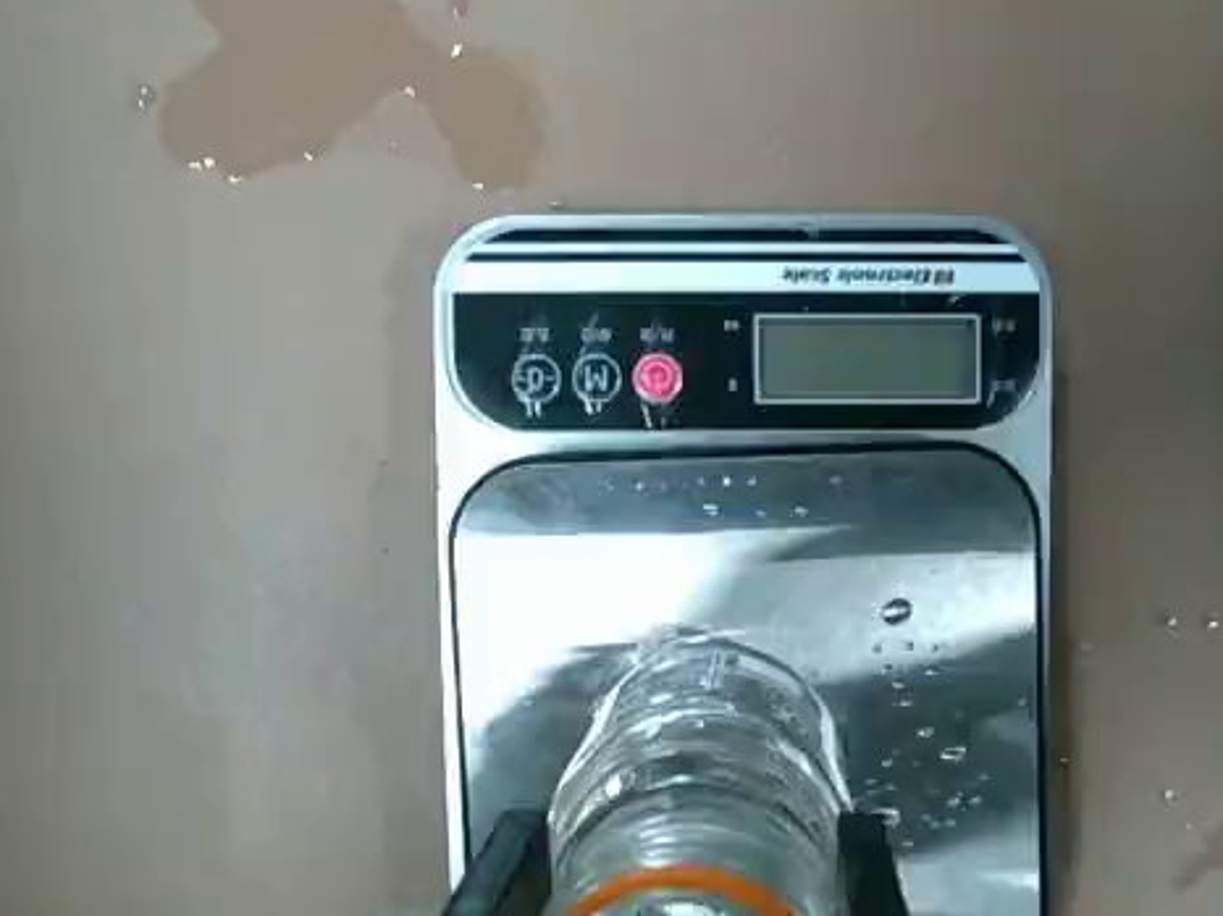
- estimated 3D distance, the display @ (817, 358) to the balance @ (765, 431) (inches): 0.8
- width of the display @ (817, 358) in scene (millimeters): 21
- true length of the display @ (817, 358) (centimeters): 5.3
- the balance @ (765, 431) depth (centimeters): 24.3
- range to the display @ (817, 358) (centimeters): 24.3
